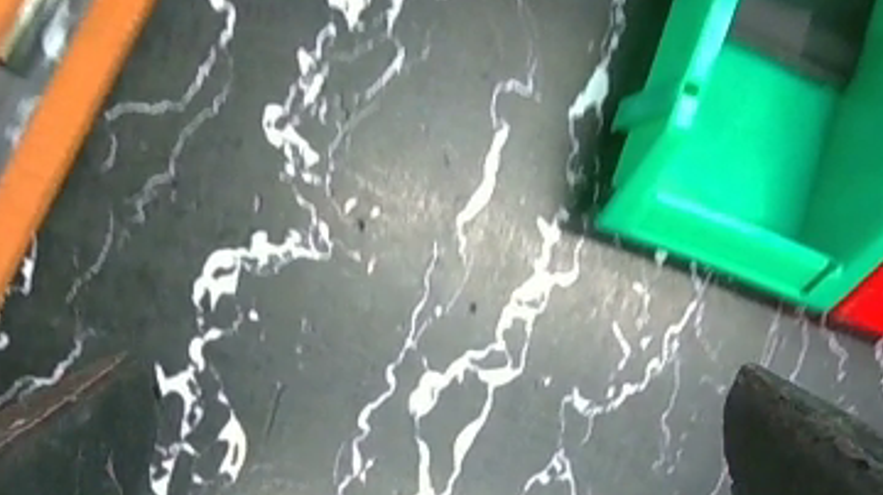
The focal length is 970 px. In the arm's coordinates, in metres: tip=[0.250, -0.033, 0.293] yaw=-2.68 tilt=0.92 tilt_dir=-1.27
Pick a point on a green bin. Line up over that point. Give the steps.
Green bin: at (786, 128)
Spot straight below the gripper: (311, 319)
Error right in the picture ~ 0.231 m
Error up in the picture ~ 0.095 m
Picture right, in the arm's axes = (cos(yaw), sin(yaw)) = (cos(-2.68), sin(-2.68)) = (-0.895, -0.445)
Picture up, in the arm's axes = (-sin(yaw), cos(yaw)) = (0.445, -0.895)
Move = error right * picture right + error up * picture up = 0.231 * (-0.895, -0.445) + 0.095 * (0.445, -0.895) = (-0.164, -0.188) m
New position = tip + move = (0.250, -0.033) + (-0.164, -0.188) = (0.086, -0.221) m
Length of the move = sqrt((-0.164)**2 + (-0.188)**2) = 0.249 m
Already lined up (within 0.02 m)? 0.249 >= 0.02, so no
